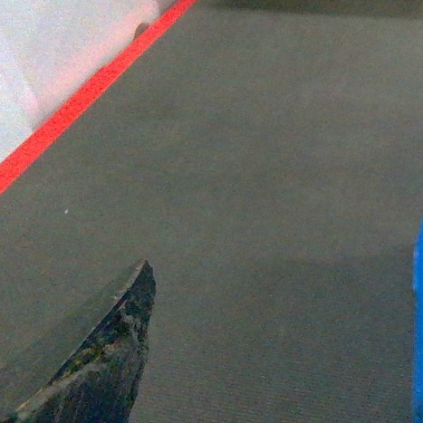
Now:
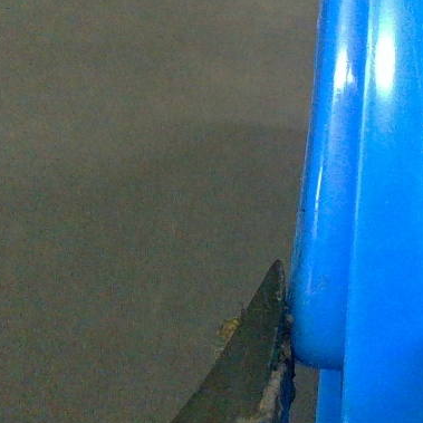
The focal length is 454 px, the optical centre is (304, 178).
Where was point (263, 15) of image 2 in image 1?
[350, 151]
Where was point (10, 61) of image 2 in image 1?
[145, 191]
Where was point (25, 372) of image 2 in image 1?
out of view
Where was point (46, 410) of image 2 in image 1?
out of view
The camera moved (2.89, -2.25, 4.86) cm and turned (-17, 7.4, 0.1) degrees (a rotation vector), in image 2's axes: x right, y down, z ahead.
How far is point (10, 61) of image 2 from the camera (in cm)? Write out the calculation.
Match in image 1: (145, 191)
Lens distortion: small
Without the rotation = (145, 191) rotated by (17, -7.4, -0.1) degrees = (68, 50)
Shift in x = 68 − 10 = 58 px
Pixels from centre = 68 − 304 = -236 px
Depth = (focal length × move right − pixels from centre × move ahead) ÷ shift = (454 × 2.89 − (-236) × 4.86) ÷ 58 = (1312.06 − (-1146.96)) ÷ 58 = 2459.02 ÷ 58 = 42.4 cm
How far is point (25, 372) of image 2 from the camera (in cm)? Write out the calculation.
Match in image 1: out of view, so can't triangulate
Depth by eye ≈ 27.0 cm
